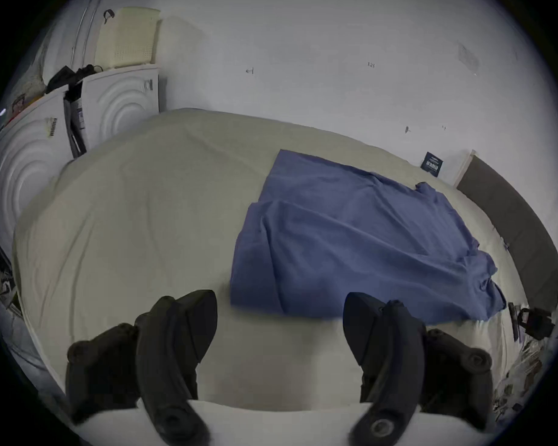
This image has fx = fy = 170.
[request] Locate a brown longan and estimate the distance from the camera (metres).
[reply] No brown longan in this image.
